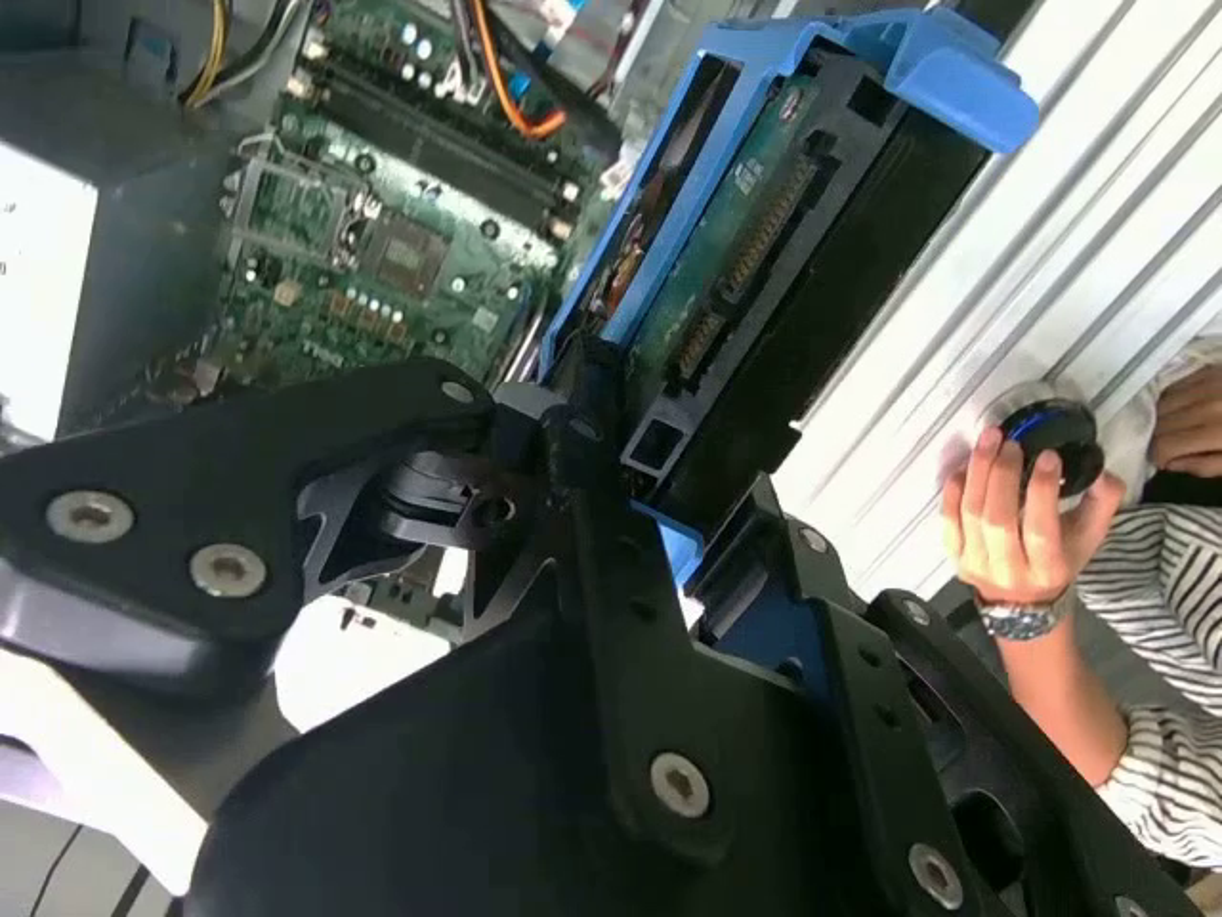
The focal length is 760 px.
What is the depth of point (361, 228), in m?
0.430
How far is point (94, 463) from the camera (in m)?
0.069
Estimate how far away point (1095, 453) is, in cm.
45.4
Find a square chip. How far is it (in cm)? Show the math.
Position in the image: (405, 253)
Opposite edges: (373, 238), (437, 271)
Size in pixels = sqrt((437 - 373)^2 + (271 - 238)^2) = 72 px
Real size ≈ 4.0 cm
Distance = focal length * real size / size in pixels = 760 * 4.0 / 72 = 42.2 cm
